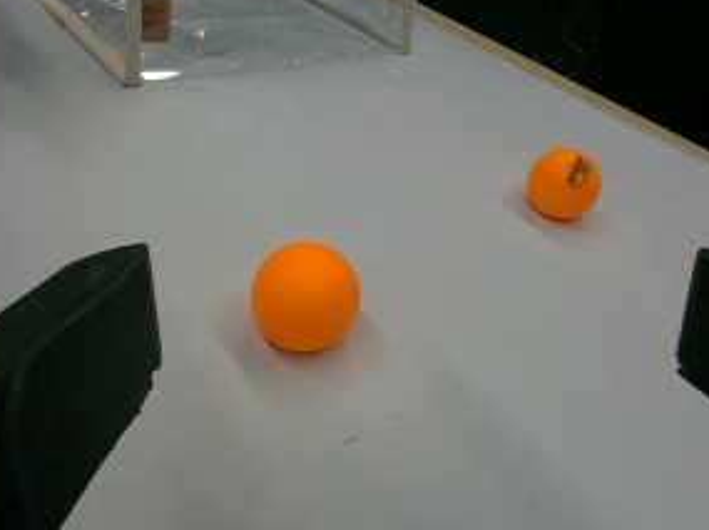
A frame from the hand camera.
Question: Would you say the orange ball at (304, 282) is wider than 7.8 centimetres?
Answer: no

Question: Checking: how far is the orange ball at (304, 282) from my camera right now?
Answer: roughly 18.6 centimetres

